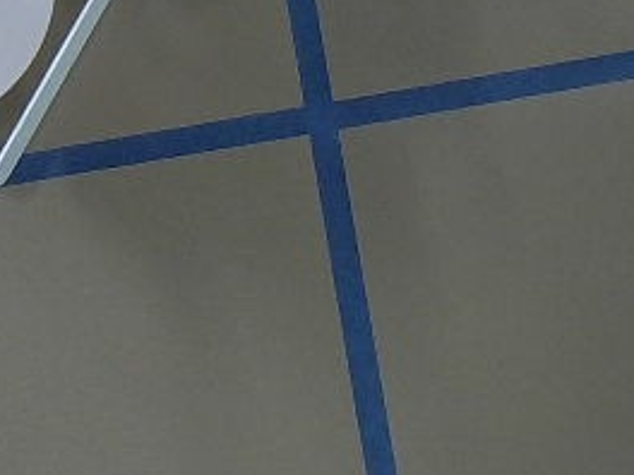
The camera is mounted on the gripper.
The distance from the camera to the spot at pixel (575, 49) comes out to 15.0 inches.
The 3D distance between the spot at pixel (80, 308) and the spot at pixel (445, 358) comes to 4.9 inches.
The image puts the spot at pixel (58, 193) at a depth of 15.2 inches.
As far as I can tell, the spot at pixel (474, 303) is 14.8 inches from the camera.
